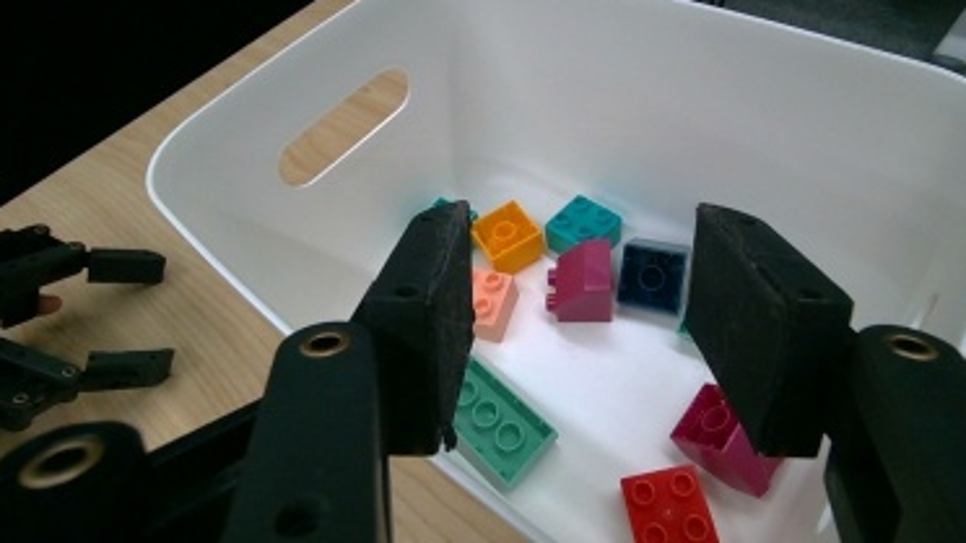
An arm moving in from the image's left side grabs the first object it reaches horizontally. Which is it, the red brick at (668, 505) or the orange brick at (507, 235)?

The orange brick.

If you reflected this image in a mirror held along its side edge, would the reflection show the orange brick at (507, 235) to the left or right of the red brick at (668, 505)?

Right.

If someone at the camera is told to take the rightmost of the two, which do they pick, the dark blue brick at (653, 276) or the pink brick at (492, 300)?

The dark blue brick.

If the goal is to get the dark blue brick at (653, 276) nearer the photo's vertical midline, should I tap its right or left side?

Right.

